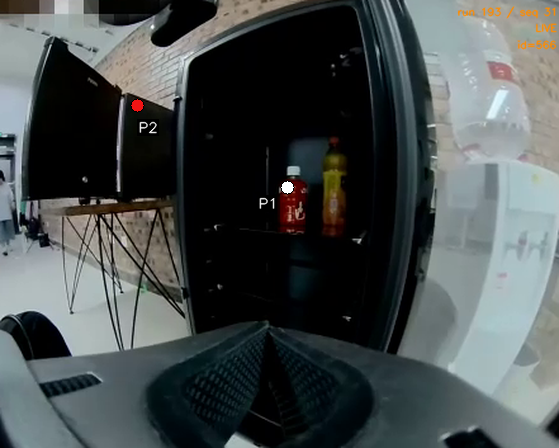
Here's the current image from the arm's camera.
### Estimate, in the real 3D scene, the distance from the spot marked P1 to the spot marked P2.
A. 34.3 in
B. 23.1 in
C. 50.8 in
A. 34.3 in

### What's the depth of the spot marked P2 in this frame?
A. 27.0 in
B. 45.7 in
A. 27.0 in

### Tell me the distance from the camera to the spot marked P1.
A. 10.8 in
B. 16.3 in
B. 16.3 in

